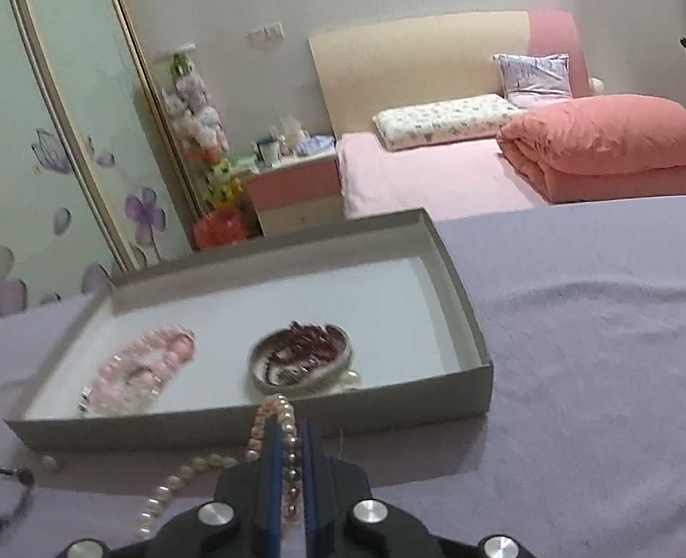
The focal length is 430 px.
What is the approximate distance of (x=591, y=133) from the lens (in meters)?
0.977

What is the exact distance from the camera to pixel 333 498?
0.266ft

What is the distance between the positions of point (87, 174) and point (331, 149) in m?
1.080

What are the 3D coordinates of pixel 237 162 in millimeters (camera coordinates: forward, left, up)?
(2075, 523, 605)

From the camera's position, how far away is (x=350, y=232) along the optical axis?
0.373 meters

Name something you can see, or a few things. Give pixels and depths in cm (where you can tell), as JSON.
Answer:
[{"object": "pink pearl bracelet", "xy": [282, 423]}, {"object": "small white pearl", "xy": [47, 462], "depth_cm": 21.5}]

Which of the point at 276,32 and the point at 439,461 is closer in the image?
the point at 439,461

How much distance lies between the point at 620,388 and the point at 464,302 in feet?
0.355

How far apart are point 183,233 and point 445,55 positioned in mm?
1651

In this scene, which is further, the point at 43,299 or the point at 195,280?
the point at 43,299

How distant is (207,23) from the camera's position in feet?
6.030

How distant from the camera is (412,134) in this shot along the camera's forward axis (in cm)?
169.6

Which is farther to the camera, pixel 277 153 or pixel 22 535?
pixel 277 153

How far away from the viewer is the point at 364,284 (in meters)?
0.338

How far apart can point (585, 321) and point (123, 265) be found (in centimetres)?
167.9

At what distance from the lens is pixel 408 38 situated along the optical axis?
1.855m

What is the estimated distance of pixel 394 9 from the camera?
72.13 inches

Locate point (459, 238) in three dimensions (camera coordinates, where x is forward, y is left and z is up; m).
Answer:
(0.375, -0.106, 0.038)
